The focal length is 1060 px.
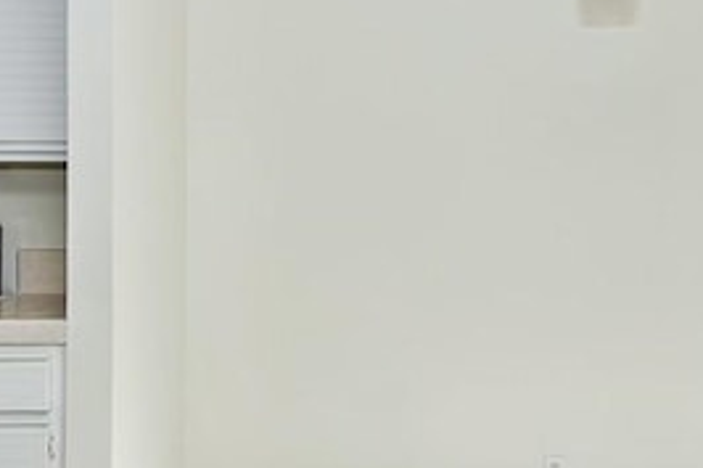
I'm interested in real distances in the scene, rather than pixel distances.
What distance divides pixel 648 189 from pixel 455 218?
72cm

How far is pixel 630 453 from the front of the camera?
151 inches

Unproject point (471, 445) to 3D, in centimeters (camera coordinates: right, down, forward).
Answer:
(44, 78, 389)

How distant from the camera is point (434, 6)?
12.6 ft

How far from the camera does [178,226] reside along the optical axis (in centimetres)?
386

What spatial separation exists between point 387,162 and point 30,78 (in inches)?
47.6

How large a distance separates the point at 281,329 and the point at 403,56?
1.08 metres

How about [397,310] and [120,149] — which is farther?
[397,310]

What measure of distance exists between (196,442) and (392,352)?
778 mm

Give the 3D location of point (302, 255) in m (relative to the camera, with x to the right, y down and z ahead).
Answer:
(-0.17, 0.08, 3.93)

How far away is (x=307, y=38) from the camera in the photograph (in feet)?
12.8

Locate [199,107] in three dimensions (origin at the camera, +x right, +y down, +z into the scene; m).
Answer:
(-0.53, -0.46, 3.94)

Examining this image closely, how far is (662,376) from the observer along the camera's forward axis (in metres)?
3.81

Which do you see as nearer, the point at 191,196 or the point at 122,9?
the point at 122,9

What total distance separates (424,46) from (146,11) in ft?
3.22

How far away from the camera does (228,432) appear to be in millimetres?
3983

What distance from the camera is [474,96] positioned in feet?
12.6

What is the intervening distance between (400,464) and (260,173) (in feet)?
3.85

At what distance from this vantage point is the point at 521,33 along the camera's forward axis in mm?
3825

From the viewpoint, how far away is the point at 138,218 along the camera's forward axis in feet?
11.1

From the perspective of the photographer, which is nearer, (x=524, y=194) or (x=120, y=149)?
(x=120, y=149)
